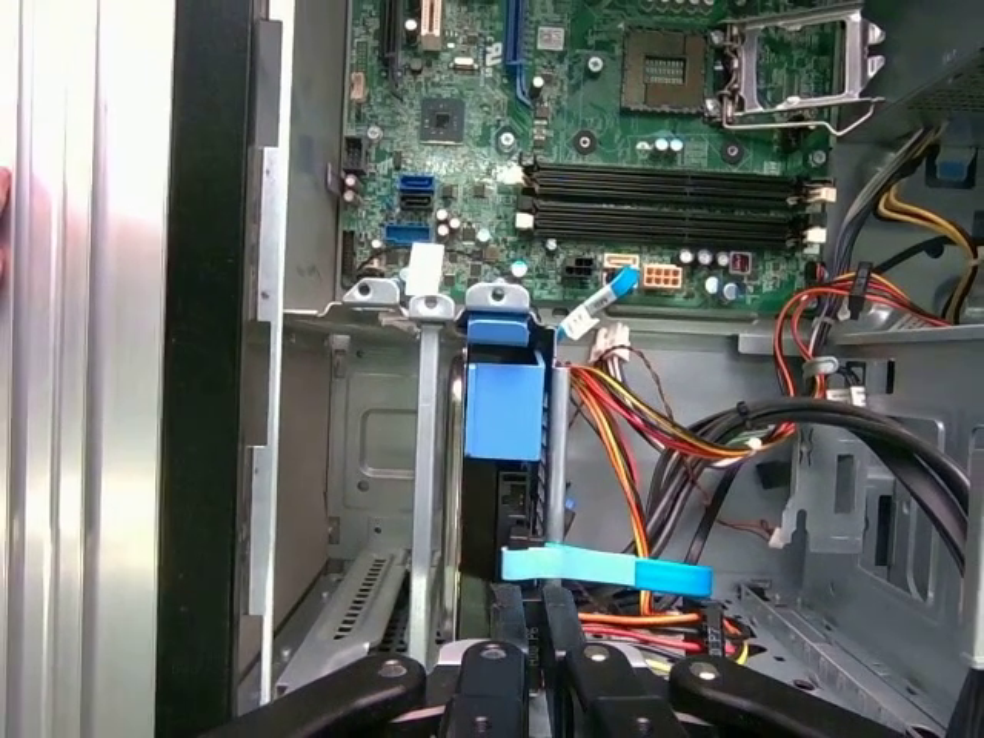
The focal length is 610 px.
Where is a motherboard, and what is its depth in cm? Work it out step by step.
Pixel: (545, 139)
Endpoints: (343, 157), (826, 157)
Span in pixels = 826 - 343 = 483 px
Actual span ≈ 24.5 cm
Depth = focal length × actual span / span in pixels = 610 × 24.5 / 483 = 30.9 cm
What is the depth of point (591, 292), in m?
0.309
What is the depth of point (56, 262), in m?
0.323
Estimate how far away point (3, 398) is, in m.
0.324
